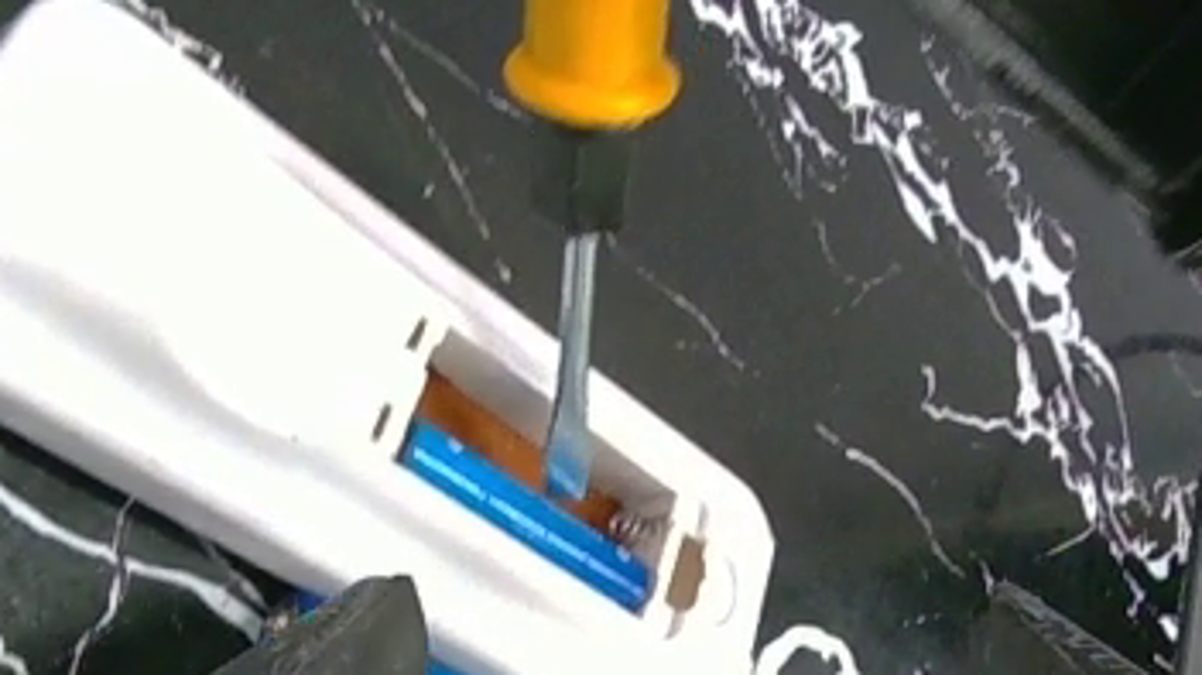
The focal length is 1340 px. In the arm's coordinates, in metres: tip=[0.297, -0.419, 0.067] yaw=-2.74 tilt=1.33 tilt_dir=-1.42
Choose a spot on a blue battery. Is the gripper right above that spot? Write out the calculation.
Blue battery: pixel (436, 457)
Spot straight below the gripper: (499, 656)
Gap right in the picture ≈ -0.012 m
Gap up in the picture ≈ 0.023 m
Picture right, in the arm's axes = (cos(yaw), sin(yaw)) = (cos(-2.74), sin(-2.74)) = (-0.920, -0.391)
Picture up, in the arm's axes = (-sin(yaw), cos(yaw)) = (0.391, -0.920)
Move = gap right × picture right + gap up × picture up = -0.012 × (-0.920, -0.391) + 0.023 × (0.391, -0.920) = (0.020, -0.016) m
New position = tip + move = (0.297, -0.419) + (0.020, -0.016) = (0.317, -0.435) m
Distance to move = √(0.020² + (-0.016)²) = 0.026 m
Lined up (within 0.02 m)? 0.026 ≥ 0.02, so no
